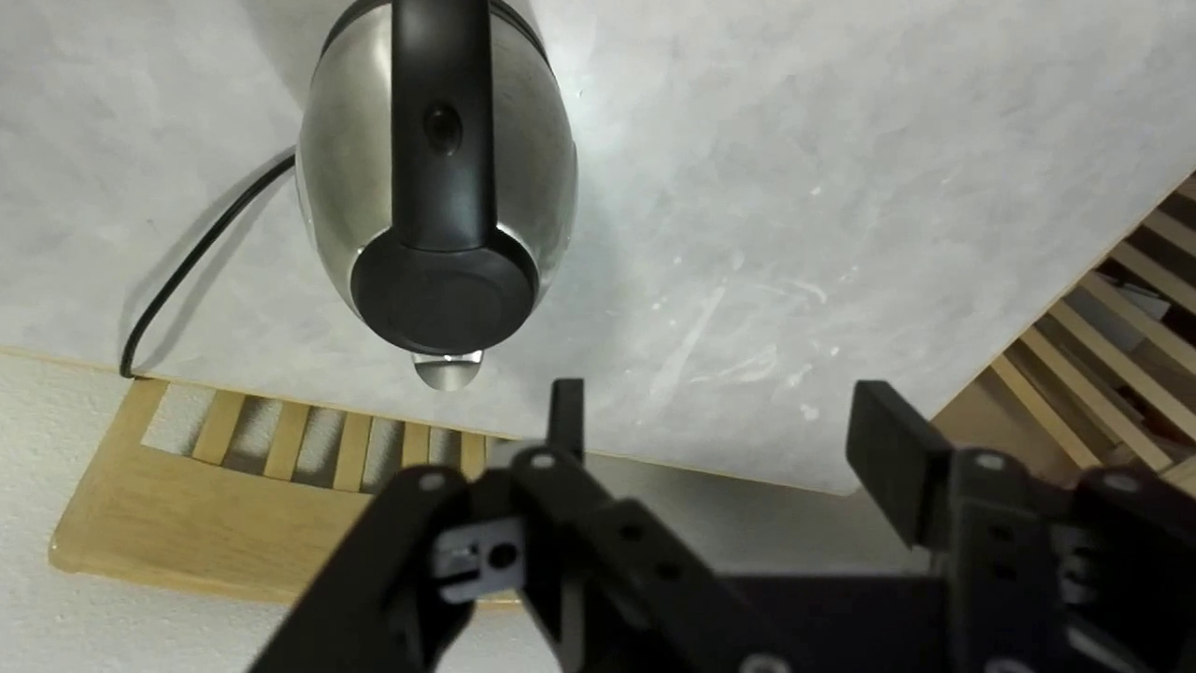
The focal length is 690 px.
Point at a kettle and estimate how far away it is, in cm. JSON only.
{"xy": [434, 150], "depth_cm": 25.6}
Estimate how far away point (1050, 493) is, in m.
0.12
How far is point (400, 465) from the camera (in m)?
0.72
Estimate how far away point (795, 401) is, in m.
0.77
